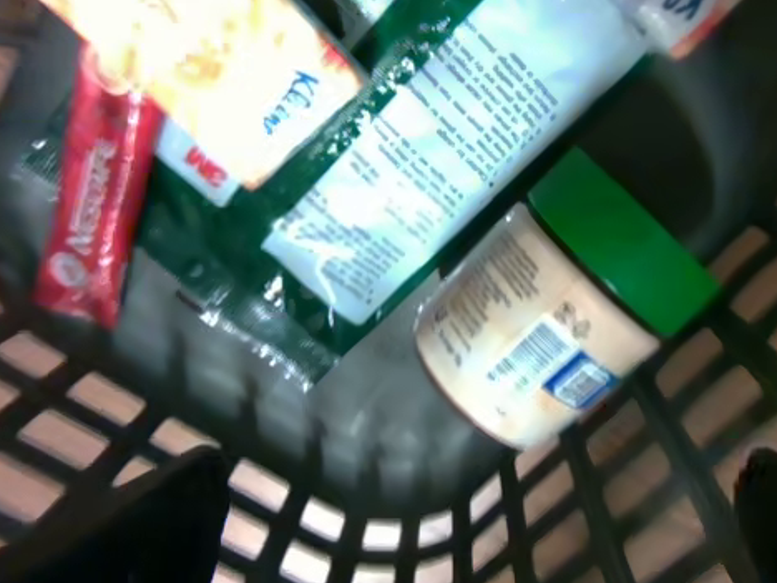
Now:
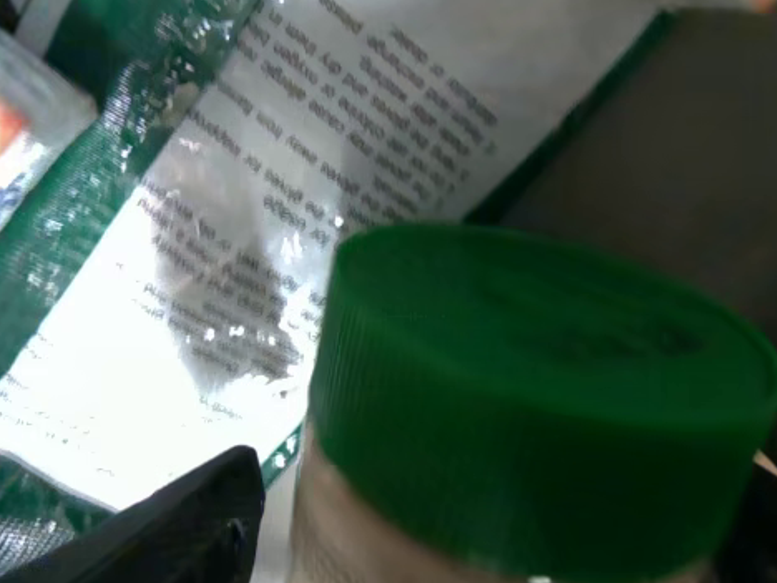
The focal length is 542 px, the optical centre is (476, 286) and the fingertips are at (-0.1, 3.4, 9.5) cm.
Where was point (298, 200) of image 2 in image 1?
[453, 132]
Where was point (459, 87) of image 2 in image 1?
[539, 83]
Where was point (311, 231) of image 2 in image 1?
[457, 149]
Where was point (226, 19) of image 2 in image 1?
[435, 41]
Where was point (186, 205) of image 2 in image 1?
[397, 130]
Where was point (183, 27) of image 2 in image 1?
[415, 44]
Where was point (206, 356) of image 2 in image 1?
[390, 212]
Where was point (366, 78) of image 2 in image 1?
[494, 75]
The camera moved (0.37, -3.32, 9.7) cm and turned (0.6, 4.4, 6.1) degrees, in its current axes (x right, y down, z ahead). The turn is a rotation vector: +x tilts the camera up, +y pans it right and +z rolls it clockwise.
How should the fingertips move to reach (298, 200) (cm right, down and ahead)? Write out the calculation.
Same point in image 1: (453, 132)
Lens distortion: small
Without the rotation = (453, 132) rotated by (-0.6, -4.4, -6.1) degrees = (395, 143)
Parallax in x = 395 - 298 = 97 px
Pixels from centre = 395 - 476 = -81 px
Depth = (focal length * move right - pixels from centre * move ahead) / parallax = (542 * 0.37 - (-81) * 9.7) / 97 = (200.54 - (-785.7)) / 97 = 986.24 / 97 = 10.2 cm
Right of the camera = (x - centre x) * depth / focal length = (298 - 476) * 10.2 / 542 = -3.3 cm
Down from the camera = (y - centre y) * depth / focal length = (200 - 286) * 10.2 / 542 = -1.6 cm
Offset = (right, down, depth) - fingertips = (-3.3, -1.6, 10.2) - (-0.1, 3.4, 9.5) = (-3.2, -5.0, 0.7) cm
If I closed now, would that point be between the fingertips? no
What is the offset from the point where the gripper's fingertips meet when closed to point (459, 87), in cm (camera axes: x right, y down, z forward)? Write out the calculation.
Same point in image 1: (539, 83)
Lens distortion: small, but the parallax is too slight for a reliable depth
Depth: about 9.4 cm
Right of the camera = (x - centre x) * depth / focal length = (459 - 476) * 9.4 / 542 = -0.3 cm
Down from the camera = (y - centre y) * depth / focal length = (87 - 286) * 9.4 / 542 = -3.5 cm
Offset = (right, down, depth) - fingertips = (-0.3, -3.5, 9.4) - (-0.1, 3.4, 9.5) = (-0.2, -6.9, -0.1) cm
If I closed now, would that point be between the fingertips? no
